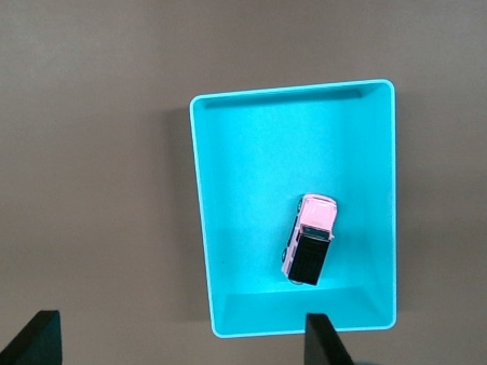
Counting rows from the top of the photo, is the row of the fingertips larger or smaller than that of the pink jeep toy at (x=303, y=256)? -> Larger
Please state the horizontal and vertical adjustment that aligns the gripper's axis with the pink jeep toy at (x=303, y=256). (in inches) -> Right: 5.4 inches, down: 4.1 inches
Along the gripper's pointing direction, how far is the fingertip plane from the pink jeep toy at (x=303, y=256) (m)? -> ~0.397 meters
